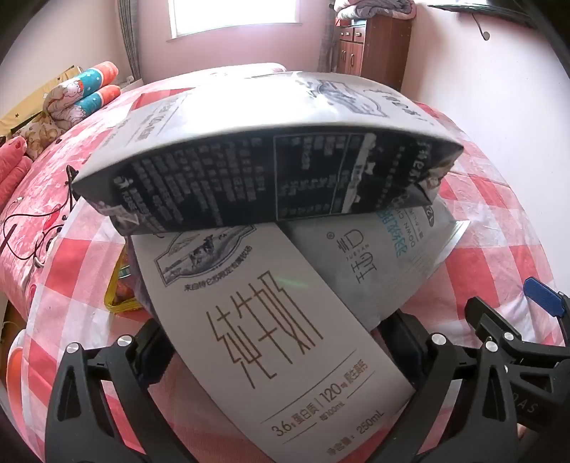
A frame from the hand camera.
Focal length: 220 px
Could you estimate how far the surface at x=408, y=77 is from the camera, in centimeters? A rough figure will do. Write numbers in words. Answer: Ninety-six centimetres.
How much distance separates the camera from the surface at x=287, y=175, in centimeters? A rough figure will do. Write numbers in words. Answer: Six centimetres.
Locate a milk carton with one point. Answer: x=274, y=331
